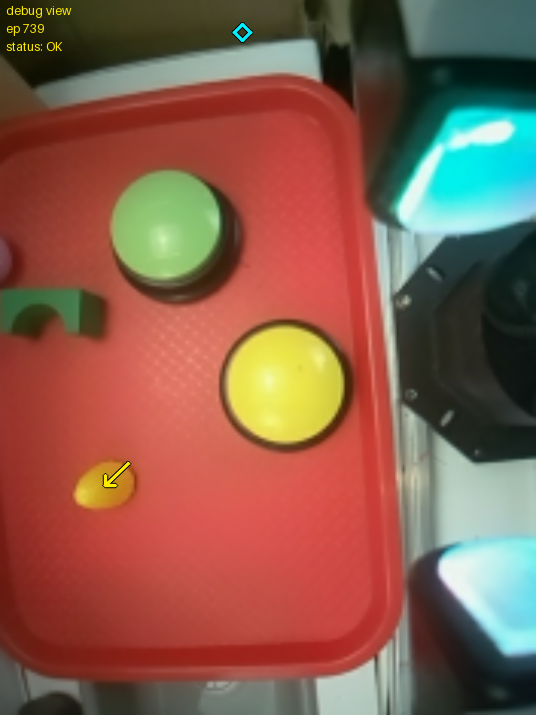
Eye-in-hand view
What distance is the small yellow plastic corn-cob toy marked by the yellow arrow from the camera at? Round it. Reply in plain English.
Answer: Roughly 27 centimeters from the viewpoint.
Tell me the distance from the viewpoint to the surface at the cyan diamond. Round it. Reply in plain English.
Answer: Somewhere near 31 centimeters.
